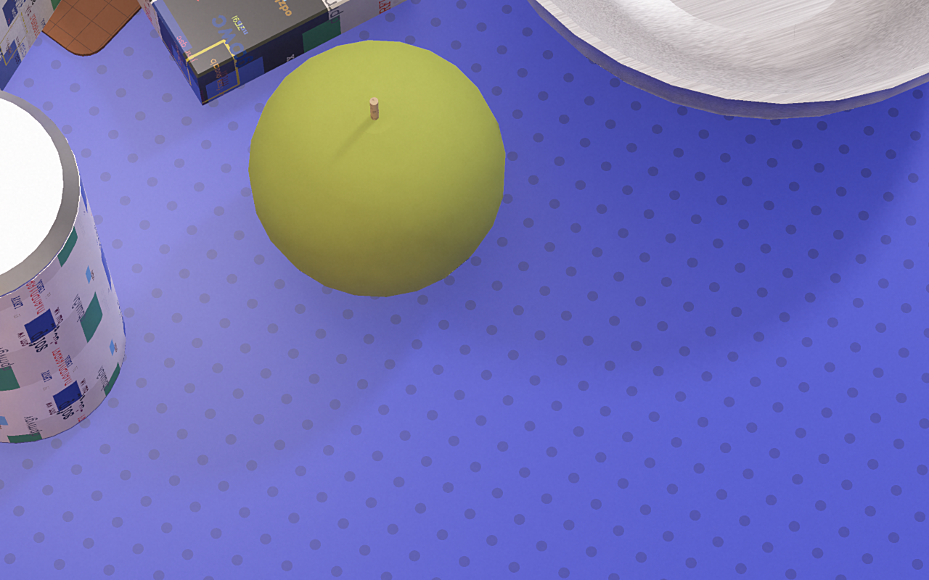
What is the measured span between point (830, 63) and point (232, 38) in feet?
0.64

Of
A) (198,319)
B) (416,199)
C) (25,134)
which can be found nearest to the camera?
(25,134)

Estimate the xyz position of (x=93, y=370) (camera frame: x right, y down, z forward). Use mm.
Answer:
(-112, 24, 782)

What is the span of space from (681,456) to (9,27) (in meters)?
0.25

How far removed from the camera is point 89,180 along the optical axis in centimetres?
84.0

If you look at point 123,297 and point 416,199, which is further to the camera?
point 123,297

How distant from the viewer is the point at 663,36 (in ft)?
2.80

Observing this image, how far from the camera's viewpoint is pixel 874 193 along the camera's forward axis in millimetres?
841

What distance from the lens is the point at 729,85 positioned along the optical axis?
0.84 m

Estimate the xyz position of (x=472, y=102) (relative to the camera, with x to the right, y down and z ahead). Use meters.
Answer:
(0.003, -0.057, 0.784)

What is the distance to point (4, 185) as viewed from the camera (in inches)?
27.75

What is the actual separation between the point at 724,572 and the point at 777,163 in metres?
0.14

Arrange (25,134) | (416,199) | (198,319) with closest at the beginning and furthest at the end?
(25,134)
(416,199)
(198,319)

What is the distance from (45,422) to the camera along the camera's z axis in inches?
31.06

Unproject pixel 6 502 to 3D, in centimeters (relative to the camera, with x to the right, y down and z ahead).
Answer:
(-14.1, 6.5, 79.8)

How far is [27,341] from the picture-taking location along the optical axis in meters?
0.73

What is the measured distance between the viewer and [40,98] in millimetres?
851

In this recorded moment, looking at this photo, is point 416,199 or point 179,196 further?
point 179,196

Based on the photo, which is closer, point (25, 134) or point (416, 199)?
point (25, 134)

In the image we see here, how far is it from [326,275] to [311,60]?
0.07 metres

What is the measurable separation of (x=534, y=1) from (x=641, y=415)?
0.436 ft

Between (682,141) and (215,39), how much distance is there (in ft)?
0.51

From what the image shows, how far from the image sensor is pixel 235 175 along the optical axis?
2.759 feet
